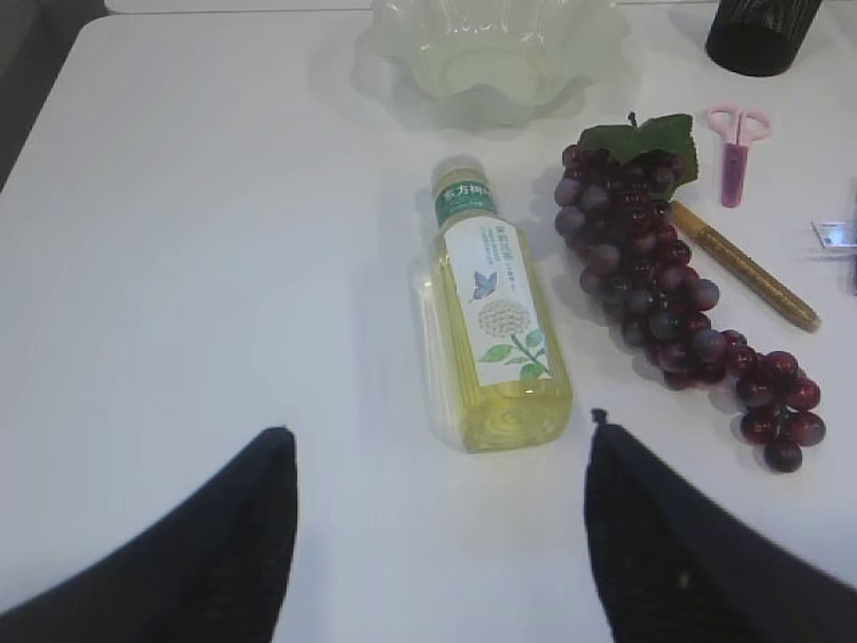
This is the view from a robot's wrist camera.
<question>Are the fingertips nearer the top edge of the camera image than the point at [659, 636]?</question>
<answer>yes</answer>
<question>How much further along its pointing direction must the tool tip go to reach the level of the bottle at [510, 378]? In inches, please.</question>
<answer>7.9 inches</answer>
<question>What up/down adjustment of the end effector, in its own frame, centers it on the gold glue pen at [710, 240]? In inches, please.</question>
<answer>down: 2.2 inches</answer>
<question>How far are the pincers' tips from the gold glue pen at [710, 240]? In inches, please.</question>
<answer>15.9 inches</answer>
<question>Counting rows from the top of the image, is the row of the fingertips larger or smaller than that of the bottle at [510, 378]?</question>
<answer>larger</answer>
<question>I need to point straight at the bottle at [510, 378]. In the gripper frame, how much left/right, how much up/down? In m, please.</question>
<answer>right: 0.038 metres, down: 0.086 metres</answer>
